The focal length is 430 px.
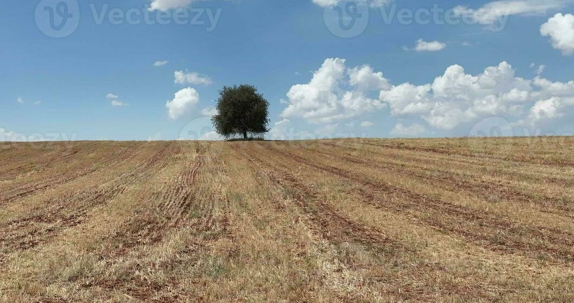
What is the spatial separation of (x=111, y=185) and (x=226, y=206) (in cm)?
773

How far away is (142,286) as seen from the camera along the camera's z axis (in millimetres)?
7246

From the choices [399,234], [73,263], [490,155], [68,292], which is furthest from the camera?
[490,155]

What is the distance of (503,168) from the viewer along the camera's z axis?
25451 millimetres

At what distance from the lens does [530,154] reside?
101ft

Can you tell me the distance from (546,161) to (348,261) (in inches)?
892

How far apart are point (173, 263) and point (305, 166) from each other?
20326 millimetres

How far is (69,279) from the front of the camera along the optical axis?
7249 millimetres

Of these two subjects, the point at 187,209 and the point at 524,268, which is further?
the point at 187,209

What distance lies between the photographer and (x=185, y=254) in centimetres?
936

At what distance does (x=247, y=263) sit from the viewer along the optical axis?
28.9 ft

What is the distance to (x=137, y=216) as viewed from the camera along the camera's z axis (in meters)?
12.9

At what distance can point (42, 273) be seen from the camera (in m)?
7.41

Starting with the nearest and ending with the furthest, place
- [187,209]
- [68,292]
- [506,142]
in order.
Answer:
[68,292] < [187,209] < [506,142]

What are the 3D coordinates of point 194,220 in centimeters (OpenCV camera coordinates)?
(-283, 209, 1271)

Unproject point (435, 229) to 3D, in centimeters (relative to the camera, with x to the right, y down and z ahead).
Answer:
(373, 207, 1241)

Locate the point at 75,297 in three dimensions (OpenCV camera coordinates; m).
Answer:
(-3.43, 2.38, 6.47)

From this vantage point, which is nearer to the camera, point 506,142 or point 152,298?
point 152,298

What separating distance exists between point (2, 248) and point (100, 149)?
34578mm

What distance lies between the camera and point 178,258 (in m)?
9.00

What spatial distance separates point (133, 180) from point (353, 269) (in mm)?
15552

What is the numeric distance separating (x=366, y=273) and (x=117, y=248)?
17.8ft

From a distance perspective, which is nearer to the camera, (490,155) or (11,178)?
(11,178)
